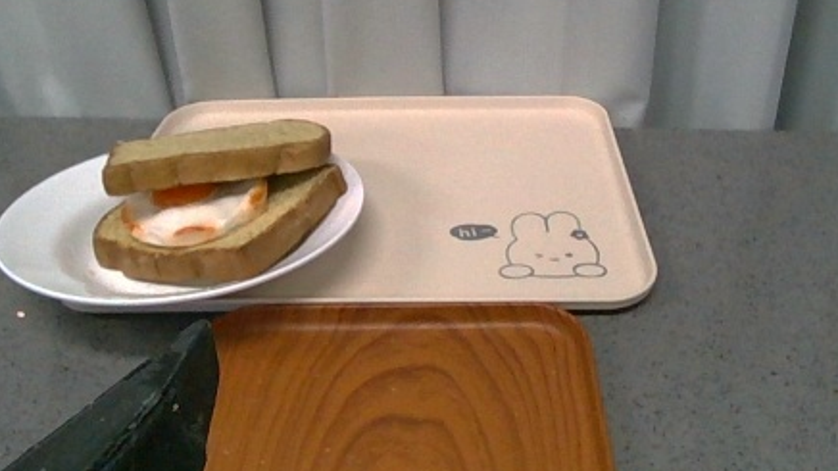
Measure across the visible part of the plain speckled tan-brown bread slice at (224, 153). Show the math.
Actual size ≈ 13.6 cm
Endpoints: (103, 170), (329, 140)
Size in pixels = √((329 - 103)² + (170 - 140)²) = 228 px
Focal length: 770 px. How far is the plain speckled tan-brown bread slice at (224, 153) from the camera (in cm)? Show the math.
Distance from the camera = focal length × actual size / size in pixels = 770 × 13.6 / 228 = 45.9 cm
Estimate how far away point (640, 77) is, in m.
0.649
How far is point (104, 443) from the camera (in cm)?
7.5
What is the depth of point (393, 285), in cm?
48.1
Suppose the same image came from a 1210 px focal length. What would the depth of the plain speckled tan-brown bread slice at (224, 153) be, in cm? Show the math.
Distance from the camera = focal length × actual size / size in pixels = 1210 × 13.6 / 228 = 72.2 cm
